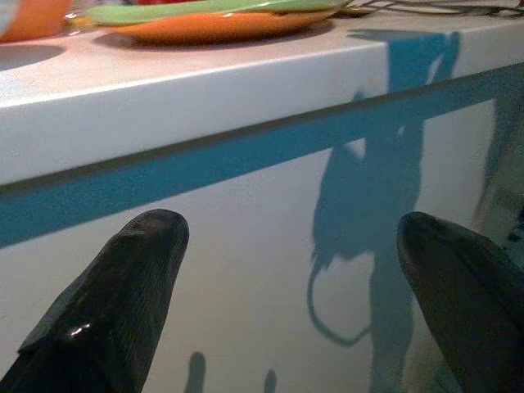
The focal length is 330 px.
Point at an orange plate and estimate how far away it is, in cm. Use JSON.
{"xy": [195, 28], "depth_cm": 21.5}
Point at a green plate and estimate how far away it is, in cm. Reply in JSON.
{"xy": [162, 11], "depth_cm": 21.4}
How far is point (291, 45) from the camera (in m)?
0.22
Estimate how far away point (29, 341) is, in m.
0.06
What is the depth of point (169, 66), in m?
0.18
